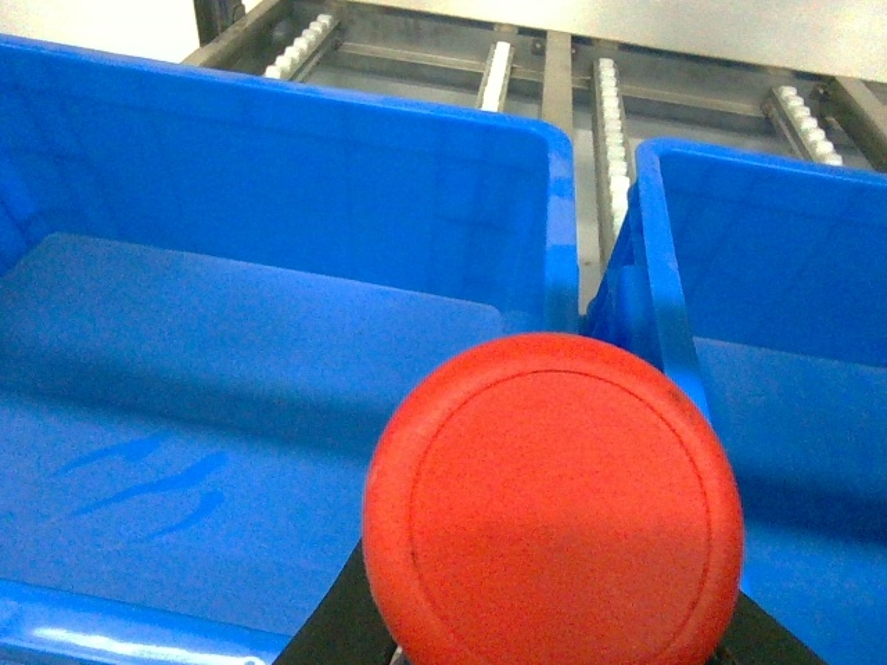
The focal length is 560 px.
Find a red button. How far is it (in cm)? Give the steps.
Pixel: (555, 504)
Edges: (363, 498), (739, 498)
Size in the image = 739 - 363 = 376 px
Actual size ~ 4.4 cm
Distance = focal length * actual size / size in the image = 560 * 4.4 / 376 = 6.6 cm
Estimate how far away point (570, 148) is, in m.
0.329
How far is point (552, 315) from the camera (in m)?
0.239
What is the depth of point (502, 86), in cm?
78.7
